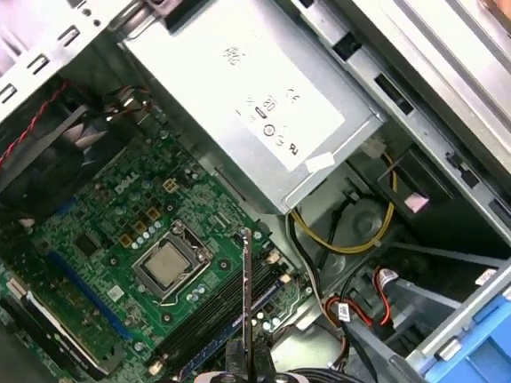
Operator: Depth reading at the CPU socket at <178, 258>? Use a full sentence.
Robot: From where the picture was taken, the CPU socket at <178, 258> is about 33.3 centimeters away.
Operator: Before I do anything, I need to know how wide the CPU socket at <178, 258> is. Use a full sentence.
Robot: Side to side, the width of the CPU socket at <178, 258> is about 6.5 centimeters.
